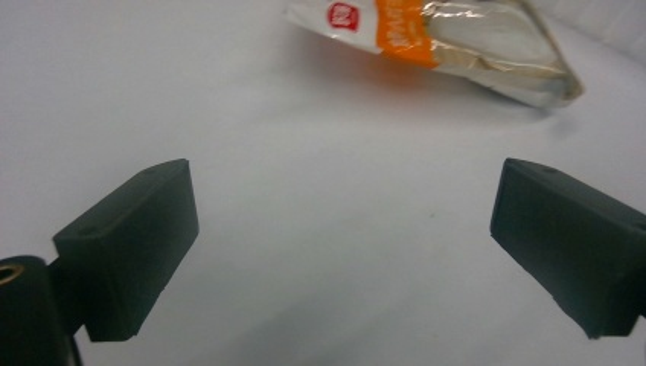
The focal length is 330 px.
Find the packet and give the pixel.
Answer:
(450, 41)

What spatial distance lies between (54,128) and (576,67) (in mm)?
351

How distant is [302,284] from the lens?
0.133 metres

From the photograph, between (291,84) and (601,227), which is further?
(291,84)

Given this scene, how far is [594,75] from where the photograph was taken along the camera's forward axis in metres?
0.244

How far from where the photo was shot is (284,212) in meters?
0.153

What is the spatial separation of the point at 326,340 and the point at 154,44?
0.228 m

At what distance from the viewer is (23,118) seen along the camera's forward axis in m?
0.181

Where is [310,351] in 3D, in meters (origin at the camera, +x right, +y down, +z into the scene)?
(-0.005, 0.060, 0.118)

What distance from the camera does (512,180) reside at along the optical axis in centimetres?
8.6

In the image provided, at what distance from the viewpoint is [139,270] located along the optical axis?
69 mm

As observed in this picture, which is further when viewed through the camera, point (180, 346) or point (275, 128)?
point (275, 128)

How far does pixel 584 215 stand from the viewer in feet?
0.222

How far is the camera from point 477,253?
5.75 inches

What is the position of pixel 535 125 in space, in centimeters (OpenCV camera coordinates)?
(13.2, -3.6, 20.4)

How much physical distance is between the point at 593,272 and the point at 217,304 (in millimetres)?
116

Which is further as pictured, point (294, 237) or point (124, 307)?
point (294, 237)

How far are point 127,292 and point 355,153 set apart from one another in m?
0.133
